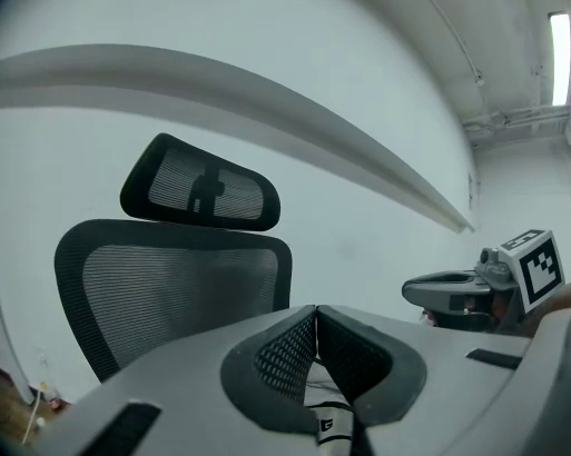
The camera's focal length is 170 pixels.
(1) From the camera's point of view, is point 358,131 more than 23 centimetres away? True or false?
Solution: true
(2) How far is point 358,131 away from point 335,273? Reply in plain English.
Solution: Just about 60.5 centimetres.
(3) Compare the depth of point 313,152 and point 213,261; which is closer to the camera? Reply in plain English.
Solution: Point 213,261, I think.
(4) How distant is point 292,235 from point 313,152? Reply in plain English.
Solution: Around 34.4 centimetres, point to point.
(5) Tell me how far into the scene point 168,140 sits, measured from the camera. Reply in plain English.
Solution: Looks like 25.9 centimetres.
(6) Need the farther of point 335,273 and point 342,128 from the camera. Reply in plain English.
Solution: The more distant is point 335,273.
